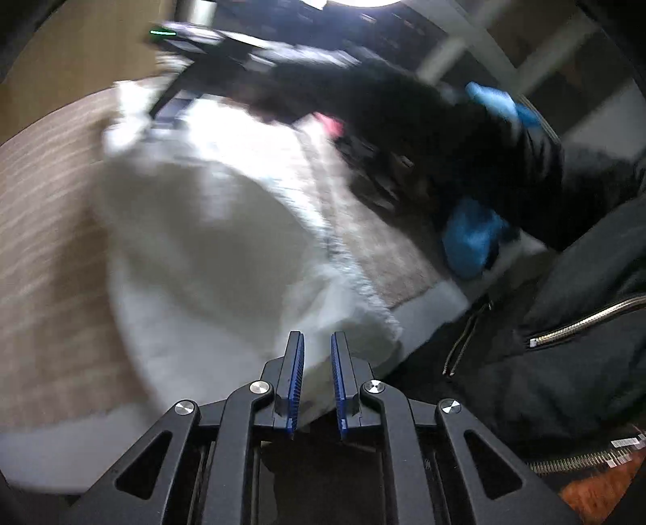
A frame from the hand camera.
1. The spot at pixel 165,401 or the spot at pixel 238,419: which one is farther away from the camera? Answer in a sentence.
I'd go with the spot at pixel 165,401.
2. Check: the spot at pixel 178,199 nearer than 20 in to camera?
Yes.
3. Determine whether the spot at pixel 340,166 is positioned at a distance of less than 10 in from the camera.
No.
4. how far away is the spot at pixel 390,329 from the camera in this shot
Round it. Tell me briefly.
Around 12 in.
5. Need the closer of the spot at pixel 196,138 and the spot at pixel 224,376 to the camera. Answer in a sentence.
The closer one is the spot at pixel 224,376.
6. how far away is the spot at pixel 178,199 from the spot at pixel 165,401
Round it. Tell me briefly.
Straight line: 9 in.
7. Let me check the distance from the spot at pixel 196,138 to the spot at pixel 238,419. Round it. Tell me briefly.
Somewhere around 15 in.
